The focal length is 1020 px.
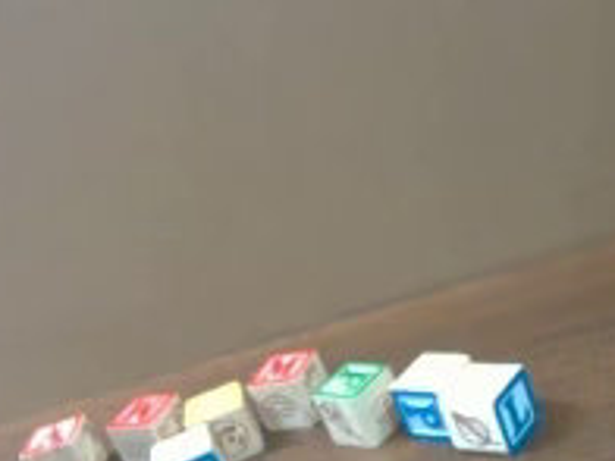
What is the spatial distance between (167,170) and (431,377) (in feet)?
0.771

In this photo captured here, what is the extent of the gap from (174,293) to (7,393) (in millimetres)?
133

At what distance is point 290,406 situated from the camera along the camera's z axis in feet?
1.759

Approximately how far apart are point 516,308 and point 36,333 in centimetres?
30.7

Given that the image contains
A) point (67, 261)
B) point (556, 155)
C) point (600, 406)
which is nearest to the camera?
point (600, 406)

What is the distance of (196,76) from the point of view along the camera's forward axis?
1.996 feet

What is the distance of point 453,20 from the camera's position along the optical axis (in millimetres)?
576

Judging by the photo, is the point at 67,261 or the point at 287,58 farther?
the point at 67,261

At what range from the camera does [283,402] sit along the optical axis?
1.759 ft

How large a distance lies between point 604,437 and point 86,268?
1.172 feet

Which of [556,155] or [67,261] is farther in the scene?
[67,261]

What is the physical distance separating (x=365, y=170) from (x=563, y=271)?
132 mm

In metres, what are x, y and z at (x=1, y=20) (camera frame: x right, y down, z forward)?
(-0.162, -0.114, 0.612)

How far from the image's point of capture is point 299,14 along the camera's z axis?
587 mm

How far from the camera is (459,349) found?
55.1cm

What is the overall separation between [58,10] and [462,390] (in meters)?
0.319

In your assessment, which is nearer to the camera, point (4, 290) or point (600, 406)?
point (600, 406)

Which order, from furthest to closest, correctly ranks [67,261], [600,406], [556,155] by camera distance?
[67,261], [556,155], [600,406]

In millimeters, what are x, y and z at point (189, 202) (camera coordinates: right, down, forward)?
(-66, -16, 638)

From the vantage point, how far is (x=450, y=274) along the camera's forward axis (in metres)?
0.633

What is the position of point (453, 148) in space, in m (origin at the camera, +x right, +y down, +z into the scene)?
(0.088, -0.048, 0.603)

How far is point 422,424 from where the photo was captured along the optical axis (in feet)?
1.561

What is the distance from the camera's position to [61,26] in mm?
609
